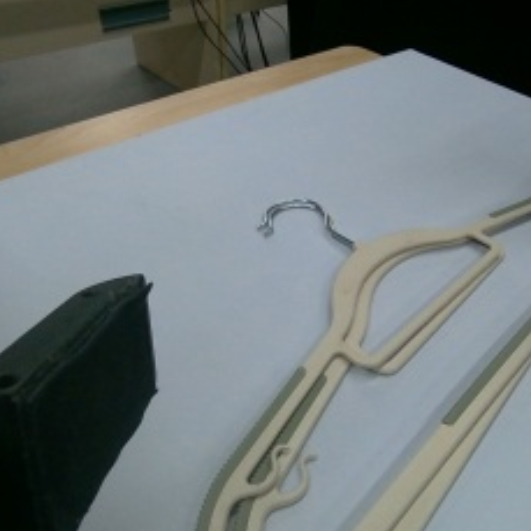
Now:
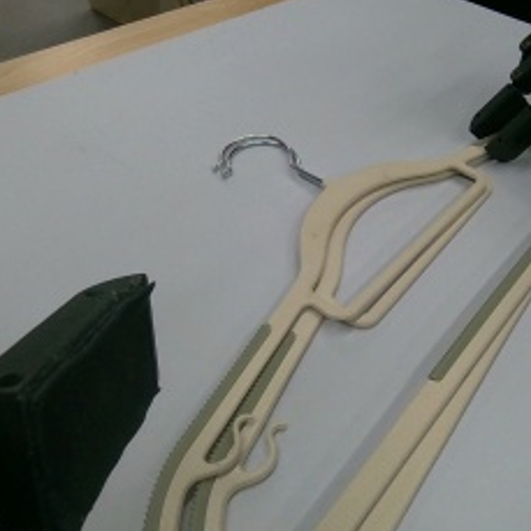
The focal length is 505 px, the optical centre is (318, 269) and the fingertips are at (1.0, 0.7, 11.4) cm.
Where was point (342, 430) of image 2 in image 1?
[365, 463]
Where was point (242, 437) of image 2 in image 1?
[279, 463]
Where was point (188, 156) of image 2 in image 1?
[235, 216]
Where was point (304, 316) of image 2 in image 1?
[335, 362]
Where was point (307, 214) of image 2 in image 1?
[339, 272]
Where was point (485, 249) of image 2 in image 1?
[497, 310]
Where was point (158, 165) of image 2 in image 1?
[209, 223]
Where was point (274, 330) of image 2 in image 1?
[309, 373]
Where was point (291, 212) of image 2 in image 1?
[325, 270]
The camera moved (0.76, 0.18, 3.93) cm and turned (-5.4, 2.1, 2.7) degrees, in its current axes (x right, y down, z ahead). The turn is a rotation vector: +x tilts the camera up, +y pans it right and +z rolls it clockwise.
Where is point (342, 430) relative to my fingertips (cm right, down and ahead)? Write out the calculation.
Match in image 1: (365, 463)
Lens distortion: small
Corrected for the turn = (365, 463) rotated by (5.4, -2.1, -2.7) degrees = (353, 408)
Shift in y = 408 - 430 = -22 px
Pixels from centre = 408 - 269 = 139 px
Depth = (focal length · move down - pixels from centre · move ahead) / shift = (505 · 0.18 - 139 · 3.93) / (-22) = (90.9 - 546.27) / (-22) = -455.37 / (-22) = 20.7 cm
Right of the camera = (x - centre x) · depth / focal length = (342 - 318) · 20.7 / 505 = 1.0 cm
Down from the camera = (y - centre y) · depth / focal length = (430 - 269) · 20.7 / 505 = 6.6 cm
From the fingertips = (right, down, depth) - fingertips = (1.0, 6.6, 20.7) - (1.0, 0.7, 11.4) = (0.0, 5.9, 9.3) cm
Between the fingers? no
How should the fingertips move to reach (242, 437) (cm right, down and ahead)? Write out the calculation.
Match in image 1: (279, 463)
Lens distortion: small
Corrected for the turn = (279, 463) rotated by (5.4, -2.1, -2.7) degrees = (270, 413)
Shift in x = 270 - 242 = 28 px
Pixels from centre = 270 - 318 = -48 px
Depth = (focal length · move right - pixels from centre · move ahead) / shift = (505 · 0.76 - (-48) · 3.93) / 28 = (383.8 - (-188.64)) / 28 = 572.44 / 28 = 20.4 cm
Right of the camera = (x - centre x) · depth / focal length = (242 - 318) · 20.4 / 505 = -3.1 cm
Down from the camera = (y - centre y) · depth / focal length = (437 - 269) · 20.4 / 505 = 6.8 cm
From the fingertips = (right, down, depth) - fingertips = (-3.1, 6.8, 20.4) - (1.0, 0.7, 11.4) = (-4.1, 6.1, 9.0) cm
Between the fingers? no
